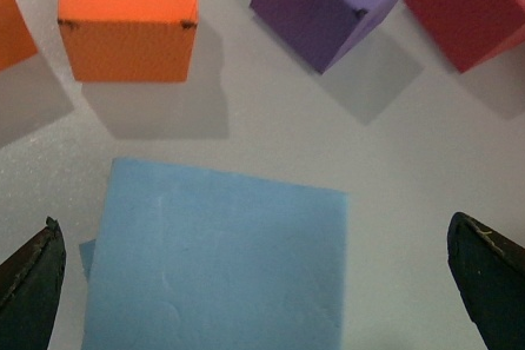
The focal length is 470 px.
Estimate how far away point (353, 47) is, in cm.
27.7
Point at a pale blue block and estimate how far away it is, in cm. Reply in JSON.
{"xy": [218, 278], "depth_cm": 10.7}
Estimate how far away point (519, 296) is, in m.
0.080
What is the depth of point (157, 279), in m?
0.106
